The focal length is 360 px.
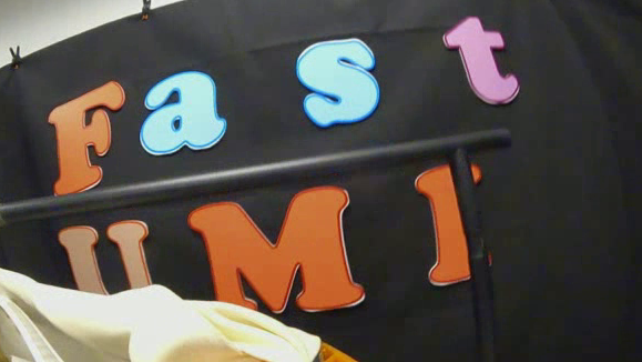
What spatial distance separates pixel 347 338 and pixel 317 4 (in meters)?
1.04

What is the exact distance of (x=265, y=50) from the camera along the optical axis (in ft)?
2.99

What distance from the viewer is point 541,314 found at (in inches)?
30.59

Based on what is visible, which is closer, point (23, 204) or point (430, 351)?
point (23, 204)

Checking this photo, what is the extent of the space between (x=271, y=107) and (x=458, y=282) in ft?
2.21

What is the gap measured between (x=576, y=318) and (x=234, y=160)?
3.617 ft

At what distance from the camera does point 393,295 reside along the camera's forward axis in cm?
76.9

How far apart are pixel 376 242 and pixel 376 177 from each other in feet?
0.56

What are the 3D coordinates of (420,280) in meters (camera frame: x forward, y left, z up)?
(0.775, -0.234, -0.262)

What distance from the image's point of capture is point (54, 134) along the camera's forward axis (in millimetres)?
855

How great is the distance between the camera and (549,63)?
920 millimetres

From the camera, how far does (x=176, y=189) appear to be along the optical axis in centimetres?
24.9

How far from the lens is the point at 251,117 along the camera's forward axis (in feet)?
2.84

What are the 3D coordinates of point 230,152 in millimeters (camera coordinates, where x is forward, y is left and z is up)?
(845, 222, 78)

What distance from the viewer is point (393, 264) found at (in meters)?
0.78

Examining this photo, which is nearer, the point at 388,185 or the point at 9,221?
the point at 9,221

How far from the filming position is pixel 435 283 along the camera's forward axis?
0.77 meters

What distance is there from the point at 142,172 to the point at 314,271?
516mm

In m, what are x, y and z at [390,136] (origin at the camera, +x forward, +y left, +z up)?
(0.854, -0.172, 0.124)

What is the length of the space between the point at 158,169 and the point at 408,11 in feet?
2.94

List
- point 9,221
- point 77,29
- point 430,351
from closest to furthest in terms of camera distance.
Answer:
point 9,221 < point 430,351 < point 77,29

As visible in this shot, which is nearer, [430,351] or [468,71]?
[430,351]

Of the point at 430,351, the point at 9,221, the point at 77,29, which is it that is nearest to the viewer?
the point at 9,221
